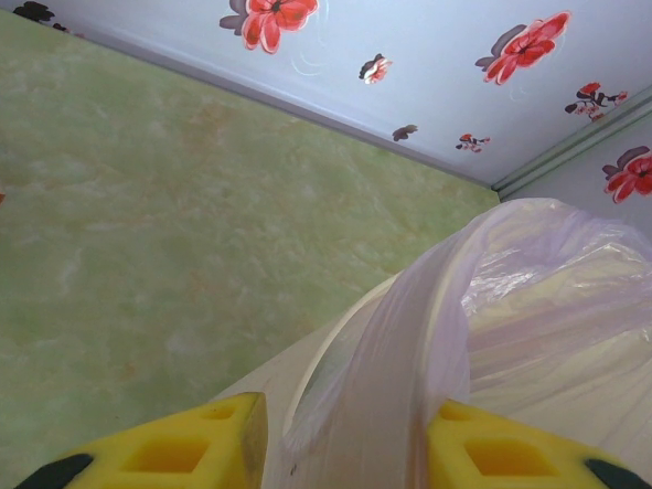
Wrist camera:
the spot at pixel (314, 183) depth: 545 mm.
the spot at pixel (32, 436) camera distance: 277 mm.
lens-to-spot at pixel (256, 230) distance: 459 mm.
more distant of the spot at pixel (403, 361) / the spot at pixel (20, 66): The spot at pixel (20, 66).
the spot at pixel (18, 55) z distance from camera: 388 mm.
